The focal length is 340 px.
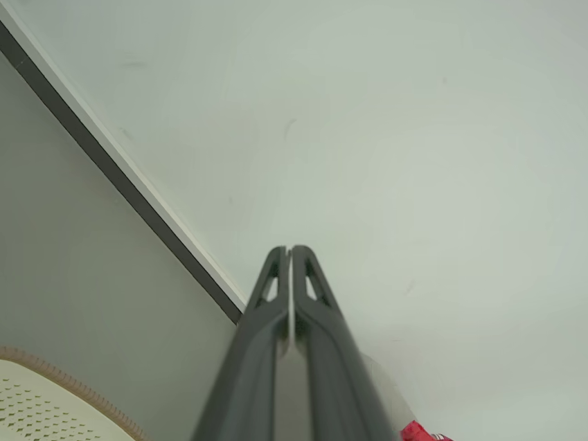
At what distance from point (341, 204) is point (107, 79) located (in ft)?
1.51

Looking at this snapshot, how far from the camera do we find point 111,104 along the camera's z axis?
575mm

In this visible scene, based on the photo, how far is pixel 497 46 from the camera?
479 mm

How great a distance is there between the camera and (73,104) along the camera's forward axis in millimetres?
568

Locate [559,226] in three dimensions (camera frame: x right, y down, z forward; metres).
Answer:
(0.486, 0.011, 0.620)

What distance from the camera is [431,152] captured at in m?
0.57

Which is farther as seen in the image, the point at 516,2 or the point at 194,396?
the point at 194,396

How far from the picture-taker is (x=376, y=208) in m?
0.64

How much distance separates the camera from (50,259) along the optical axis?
0.50m

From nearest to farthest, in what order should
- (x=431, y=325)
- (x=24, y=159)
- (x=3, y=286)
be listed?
1. (x=3, y=286)
2. (x=24, y=159)
3. (x=431, y=325)

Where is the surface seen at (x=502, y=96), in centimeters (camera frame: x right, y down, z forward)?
(31.3, -18.6, 51.3)

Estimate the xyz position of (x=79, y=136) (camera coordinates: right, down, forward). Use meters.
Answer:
(-0.396, -0.156, 0.607)

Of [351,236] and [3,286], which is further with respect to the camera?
[351,236]

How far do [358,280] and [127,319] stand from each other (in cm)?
46.6

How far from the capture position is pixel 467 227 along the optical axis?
2.099ft

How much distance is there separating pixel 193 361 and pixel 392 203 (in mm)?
512

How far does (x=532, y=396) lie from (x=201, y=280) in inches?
36.59

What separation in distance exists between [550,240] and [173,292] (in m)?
0.75

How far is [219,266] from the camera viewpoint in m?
0.76

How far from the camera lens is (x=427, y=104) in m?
0.53

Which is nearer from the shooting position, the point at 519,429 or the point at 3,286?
the point at 3,286

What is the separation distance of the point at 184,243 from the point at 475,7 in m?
0.64

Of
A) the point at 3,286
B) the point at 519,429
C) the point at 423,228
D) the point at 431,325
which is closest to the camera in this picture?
the point at 3,286
